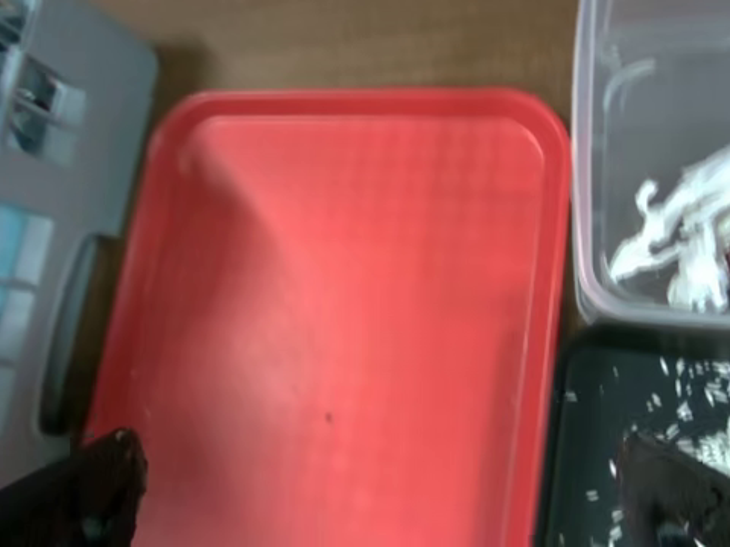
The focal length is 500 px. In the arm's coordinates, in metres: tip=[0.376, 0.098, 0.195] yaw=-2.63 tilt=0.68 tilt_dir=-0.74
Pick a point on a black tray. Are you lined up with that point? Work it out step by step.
Black tray: pixel (590, 423)
Going straight down, the gripper lands at: (468, 403)
Offset right in the image ≈ 0.066 m
Offset up in the image ≈ -0.009 m
Image right, in the arm's axes = (cos(yaw), sin(yaw)) = (cos(-2.63), sin(-2.63)) = (-0.872, -0.490)
Image up, in the arm's axes = (-sin(yaw), cos(yaw)) = (0.490, -0.872)
Move = offset right × image right + offset up × image up = 0.066 × (-0.872, -0.490) + (-0.009) × (0.490, -0.872) = (-0.062, -0.024) m
New position = tip + move = (0.376, 0.098) + (-0.062, -0.024) = (0.314, 0.074) m
Length of the move = √((-0.062)² + (-0.024)²) = 0.066 m
Lined up (within 0.02 m)? 0.066 ≥ 0.02, so no
